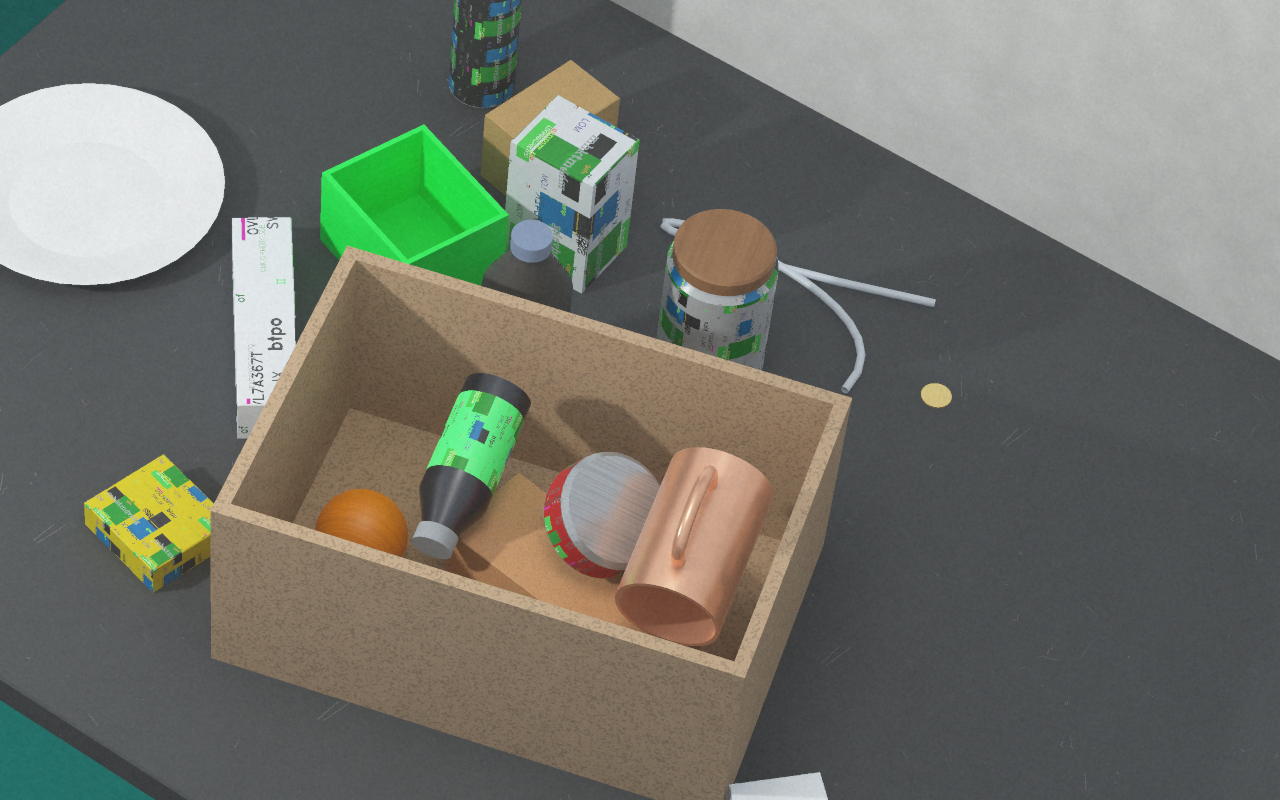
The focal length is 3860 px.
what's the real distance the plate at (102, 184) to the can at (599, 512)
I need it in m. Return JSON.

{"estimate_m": 0.57}

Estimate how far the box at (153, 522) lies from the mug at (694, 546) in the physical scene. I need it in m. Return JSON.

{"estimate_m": 0.42}

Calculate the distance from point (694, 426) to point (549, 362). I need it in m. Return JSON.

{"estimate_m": 0.11}

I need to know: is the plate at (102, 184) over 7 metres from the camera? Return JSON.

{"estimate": false}

